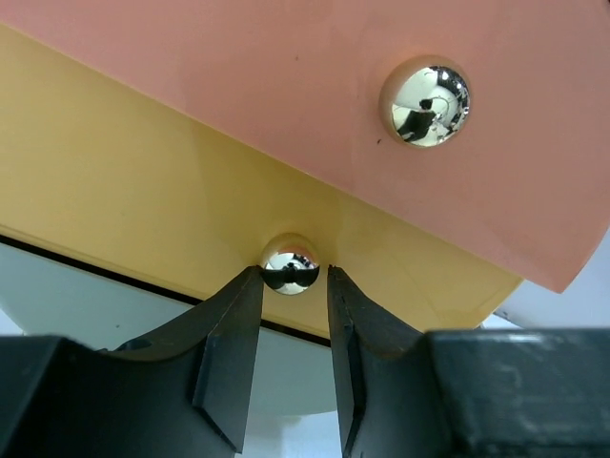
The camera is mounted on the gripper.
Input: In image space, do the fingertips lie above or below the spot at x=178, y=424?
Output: Above.
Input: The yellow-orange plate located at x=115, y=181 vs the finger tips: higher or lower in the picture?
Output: Higher.
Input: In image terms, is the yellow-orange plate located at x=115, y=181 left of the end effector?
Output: Yes.
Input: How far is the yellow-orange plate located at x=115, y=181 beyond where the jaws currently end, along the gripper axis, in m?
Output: ~0.012m.
